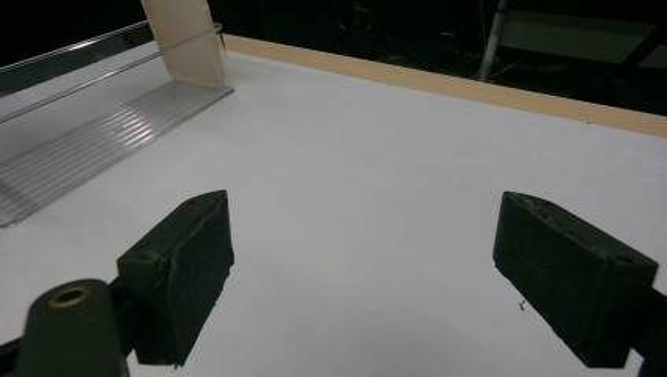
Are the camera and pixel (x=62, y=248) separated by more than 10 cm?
yes

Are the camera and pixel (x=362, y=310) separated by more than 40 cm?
no

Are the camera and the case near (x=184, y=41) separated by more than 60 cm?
no

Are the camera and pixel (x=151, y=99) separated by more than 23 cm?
yes

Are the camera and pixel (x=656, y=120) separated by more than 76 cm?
no

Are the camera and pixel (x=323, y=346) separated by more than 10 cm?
yes

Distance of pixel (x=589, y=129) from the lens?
31.0 cm

